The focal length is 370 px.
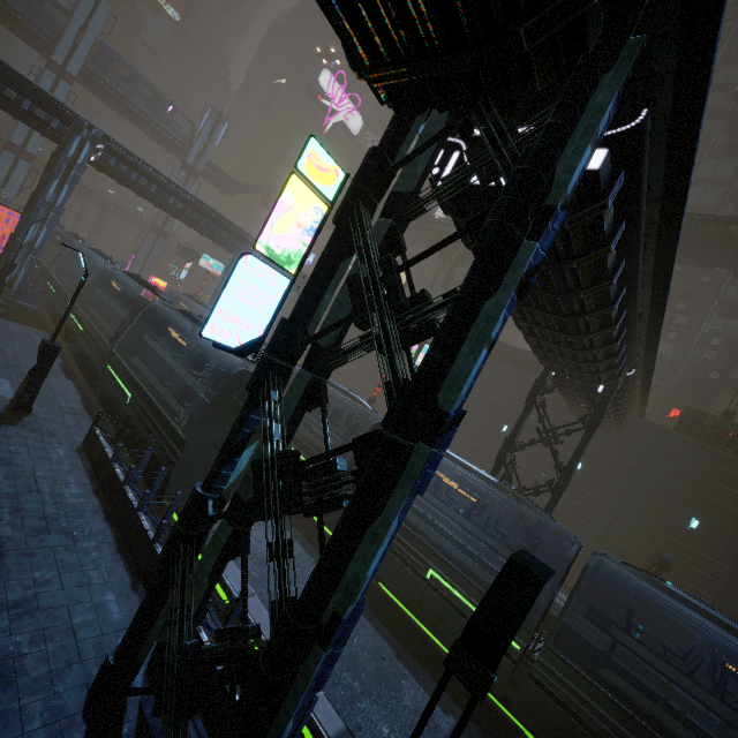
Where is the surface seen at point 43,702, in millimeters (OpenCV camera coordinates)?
(-4818, 4937, 5457)

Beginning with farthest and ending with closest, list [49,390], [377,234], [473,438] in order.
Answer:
[473,438] > [49,390] > [377,234]

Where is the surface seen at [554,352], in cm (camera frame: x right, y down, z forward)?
(672, -61, 1341)

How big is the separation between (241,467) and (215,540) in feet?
5.29

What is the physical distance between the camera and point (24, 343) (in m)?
17.8

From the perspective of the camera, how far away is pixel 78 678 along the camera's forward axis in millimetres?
5961

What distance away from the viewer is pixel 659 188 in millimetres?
6906

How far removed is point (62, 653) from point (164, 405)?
8.32 metres

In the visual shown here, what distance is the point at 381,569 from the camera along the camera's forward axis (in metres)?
13.7

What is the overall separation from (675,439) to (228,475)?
92.7 ft

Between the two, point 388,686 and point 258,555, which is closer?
point 388,686

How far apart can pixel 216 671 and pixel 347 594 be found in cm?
369

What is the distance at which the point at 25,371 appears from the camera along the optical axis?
15086 mm

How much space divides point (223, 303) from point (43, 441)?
35.0ft

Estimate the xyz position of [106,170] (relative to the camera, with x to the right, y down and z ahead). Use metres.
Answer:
(-17.54, -13.30, 24.67)

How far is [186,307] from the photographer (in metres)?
28.1

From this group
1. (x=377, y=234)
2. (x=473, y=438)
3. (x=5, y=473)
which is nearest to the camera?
(x=377, y=234)

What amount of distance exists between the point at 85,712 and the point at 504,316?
850 centimetres

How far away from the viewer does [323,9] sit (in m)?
4.64

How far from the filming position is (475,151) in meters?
6.04

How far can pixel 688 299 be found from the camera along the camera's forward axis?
34.8 meters

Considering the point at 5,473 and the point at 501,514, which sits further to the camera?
the point at 501,514
